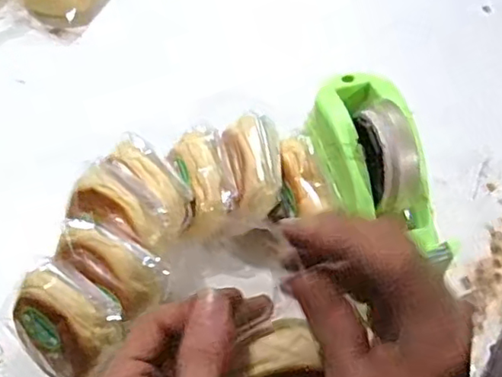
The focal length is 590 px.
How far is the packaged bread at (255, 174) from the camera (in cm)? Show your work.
Edge pixels: (245, 115), (263, 221)
Actual span ≈ 8.7 cm
Span in the image = √((263 - 245)² + (221 - 115)²) = 108 px
Depth = focal length · actual span / span in the image = 590 · 8.7 / 108 = 47.5 cm
